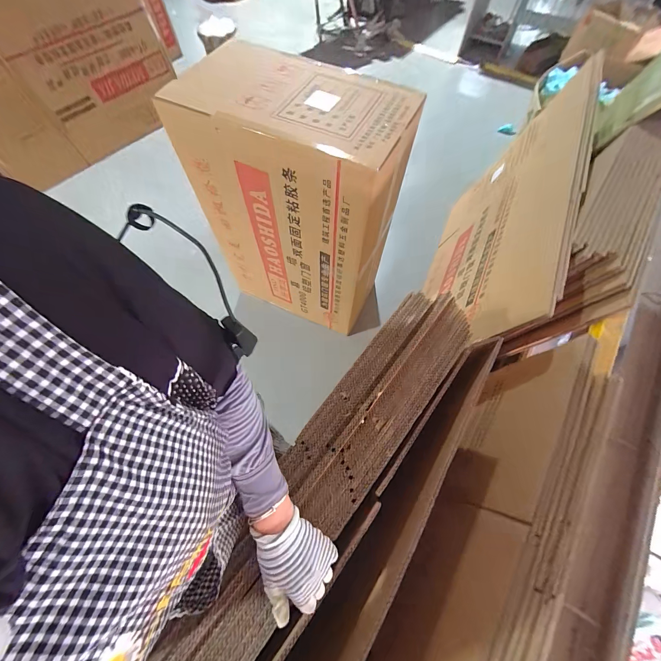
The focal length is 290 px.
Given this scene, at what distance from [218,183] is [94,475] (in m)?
1.104

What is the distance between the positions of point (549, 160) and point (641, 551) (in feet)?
5.585

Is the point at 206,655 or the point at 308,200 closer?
the point at 206,655

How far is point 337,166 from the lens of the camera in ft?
2.513

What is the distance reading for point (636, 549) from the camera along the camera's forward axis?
3.820ft

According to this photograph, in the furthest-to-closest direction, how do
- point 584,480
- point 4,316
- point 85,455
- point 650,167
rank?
point 650,167
point 584,480
point 85,455
point 4,316

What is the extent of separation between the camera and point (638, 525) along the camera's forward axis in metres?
1.215

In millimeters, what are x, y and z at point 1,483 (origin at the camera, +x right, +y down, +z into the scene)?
(-152, 71, 132)

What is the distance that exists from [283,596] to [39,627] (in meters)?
0.332

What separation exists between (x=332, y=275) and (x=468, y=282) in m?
0.583

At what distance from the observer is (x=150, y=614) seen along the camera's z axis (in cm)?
20.2

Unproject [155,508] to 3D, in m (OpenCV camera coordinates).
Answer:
(-0.115, 0.118, 0.188)

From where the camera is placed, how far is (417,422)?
1.745 ft

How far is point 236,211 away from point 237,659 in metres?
1.199

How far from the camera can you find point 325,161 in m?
0.775

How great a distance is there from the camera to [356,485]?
1.591 ft

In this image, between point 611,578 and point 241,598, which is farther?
point 611,578

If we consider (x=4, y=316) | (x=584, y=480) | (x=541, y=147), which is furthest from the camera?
(x=541, y=147)

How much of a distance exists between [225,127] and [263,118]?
0.113 metres

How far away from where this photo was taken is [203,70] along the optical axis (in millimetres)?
988

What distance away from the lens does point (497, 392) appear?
82.4 centimetres

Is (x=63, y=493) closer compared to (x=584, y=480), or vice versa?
(x=63, y=493)

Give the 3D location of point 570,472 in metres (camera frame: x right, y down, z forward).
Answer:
(0.424, 0.252, 0.505)
